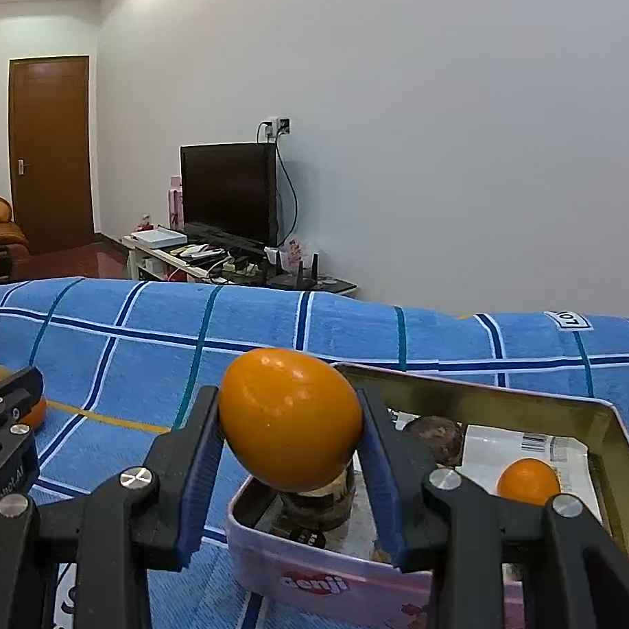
> Tell me the width of the orange located at (290, 416) in the real world.
3.9 centimetres
> Estimate the distance that separates the orange located at (290, 416) and the pink tin box located at (324, 583).
9.7 centimetres
> In this picture, how far from the camera is the orange located at (290, 416)?
9.7 centimetres
